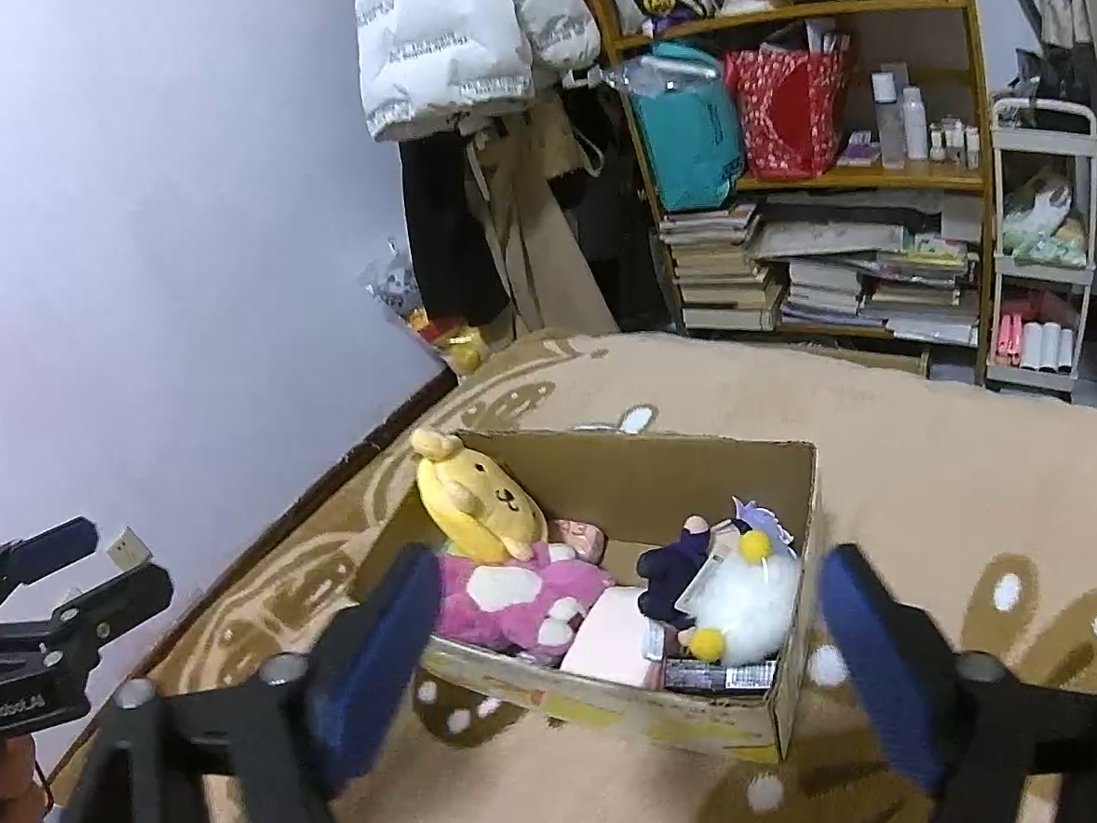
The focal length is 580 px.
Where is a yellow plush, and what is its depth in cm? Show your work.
Pixel: (470, 496)
Edge pixels: (411, 442), (528, 558)
Apparent span = sqrt((528 - 411)^2 + (558 - 442)^2) = 165 px
Physical span ≈ 9.9 cm
Depth = focal length * physical span / apparent span = 580 * 9.9 / 165 = 34.8 cm
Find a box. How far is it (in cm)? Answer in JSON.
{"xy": [635, 487], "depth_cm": 35.9}
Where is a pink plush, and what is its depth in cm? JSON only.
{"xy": [532, 605], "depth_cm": 31.0}
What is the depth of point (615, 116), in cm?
120.9
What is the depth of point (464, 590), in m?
0.313
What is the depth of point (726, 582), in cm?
26.3
